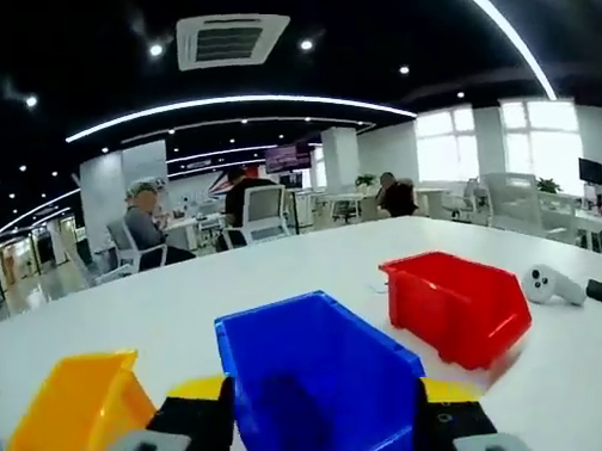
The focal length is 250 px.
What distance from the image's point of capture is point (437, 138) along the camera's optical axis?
14.741 feet

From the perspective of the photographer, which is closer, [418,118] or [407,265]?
[407,265]

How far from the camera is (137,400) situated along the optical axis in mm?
134

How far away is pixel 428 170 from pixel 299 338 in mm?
5462

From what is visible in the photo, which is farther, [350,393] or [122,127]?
[122,127]

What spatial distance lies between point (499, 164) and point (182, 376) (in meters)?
4.98

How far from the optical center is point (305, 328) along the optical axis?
0.23m

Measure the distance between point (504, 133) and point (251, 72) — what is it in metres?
4.19

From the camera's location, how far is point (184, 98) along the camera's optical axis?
3051mm

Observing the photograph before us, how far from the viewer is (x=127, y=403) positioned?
0.12 m

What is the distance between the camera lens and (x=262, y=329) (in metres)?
0.22

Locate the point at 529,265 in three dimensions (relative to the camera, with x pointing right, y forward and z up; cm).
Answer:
(50.7, 38.4, -6.4)

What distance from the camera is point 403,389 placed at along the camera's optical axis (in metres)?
0.12

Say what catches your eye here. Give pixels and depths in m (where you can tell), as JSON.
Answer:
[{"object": "yellow bin", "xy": [71, 416]}, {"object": "blue bin", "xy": [326, 362], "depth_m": 0.221}, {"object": "red bin", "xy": [459, 302], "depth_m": 0.187}, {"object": "white controller", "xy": [554, 283]}]

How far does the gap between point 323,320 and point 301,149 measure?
3.09 meters

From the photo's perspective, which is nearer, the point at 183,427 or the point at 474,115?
the point at 183,427

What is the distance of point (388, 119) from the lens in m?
5.30

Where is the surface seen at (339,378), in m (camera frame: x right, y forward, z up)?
(0.035, 0.202, -0.142)
